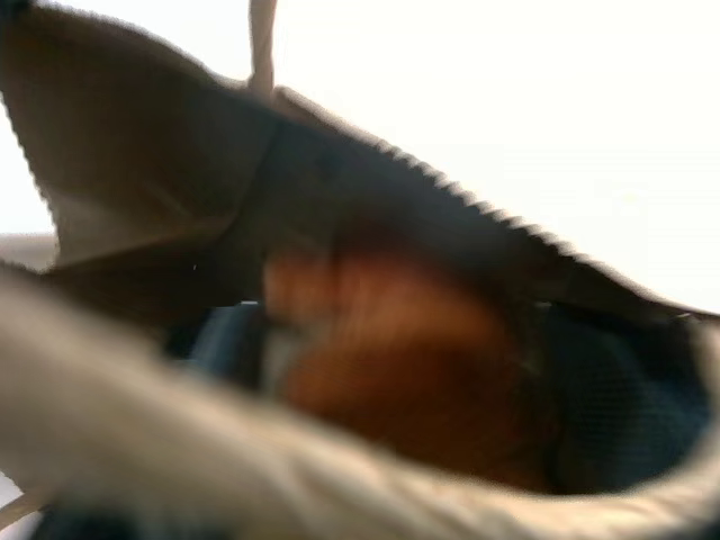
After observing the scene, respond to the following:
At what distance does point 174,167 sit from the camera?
0.111 metres

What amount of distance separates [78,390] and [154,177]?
0.072 m

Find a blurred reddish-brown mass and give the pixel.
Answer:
(394,360)

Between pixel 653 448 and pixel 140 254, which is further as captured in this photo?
pixel 140 254

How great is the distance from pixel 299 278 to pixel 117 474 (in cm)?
5.0

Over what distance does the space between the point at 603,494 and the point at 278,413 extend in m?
0.048

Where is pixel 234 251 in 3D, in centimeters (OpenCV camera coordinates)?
(-3.1, -0.5, 11.6)

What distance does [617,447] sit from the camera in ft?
0.215

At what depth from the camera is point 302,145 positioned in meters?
0.103

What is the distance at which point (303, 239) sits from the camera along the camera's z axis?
101mm

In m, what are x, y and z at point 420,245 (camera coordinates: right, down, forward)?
(0.014, -0.005, 0.092)

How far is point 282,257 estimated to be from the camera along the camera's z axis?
0.096 metres

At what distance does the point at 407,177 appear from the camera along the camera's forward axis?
0.325 feet

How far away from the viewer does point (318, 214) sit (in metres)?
0.104

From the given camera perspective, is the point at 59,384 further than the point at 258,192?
No

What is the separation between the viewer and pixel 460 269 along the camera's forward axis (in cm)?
8.9

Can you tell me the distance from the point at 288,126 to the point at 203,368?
64 millimetres
